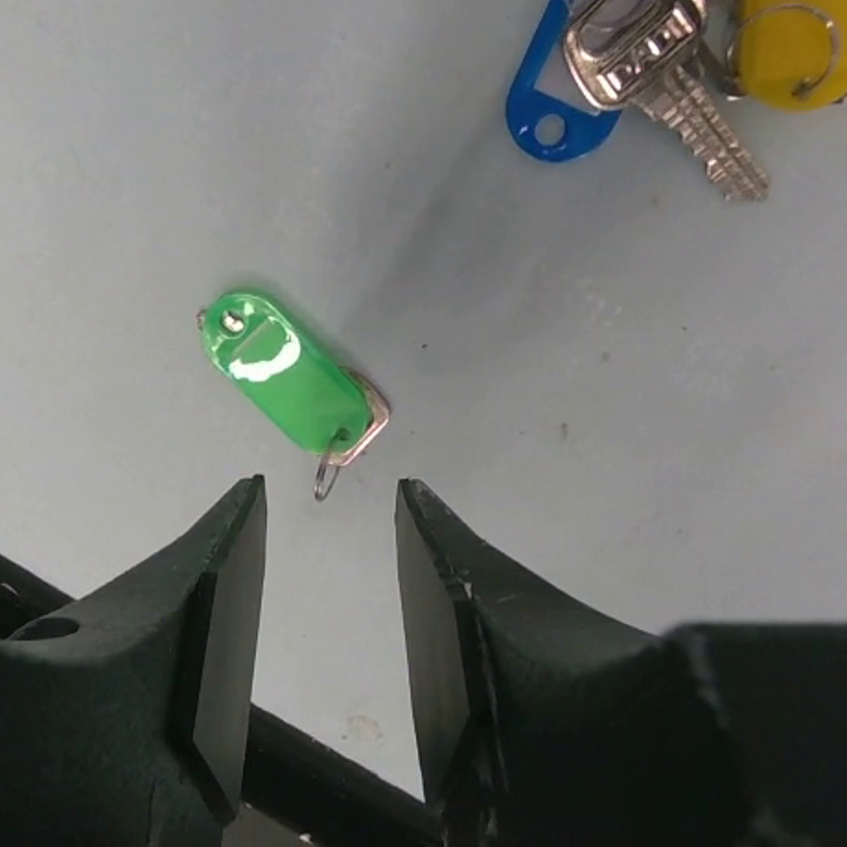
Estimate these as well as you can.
Would the yellow-tagged key at (809, 13) be close enough for the gripper if its fingertips can move just 0.3 metres? Reply YES or NO.

YES.

Given that the yellow-tagged key at (809, 13) won't move, must the green-tagged key at (321, 404) go left or right to reach it?

right

with the green-tagged key at (321, 404) as reference, is the yellow-tagged key at (809, 13) up or down in the image

up

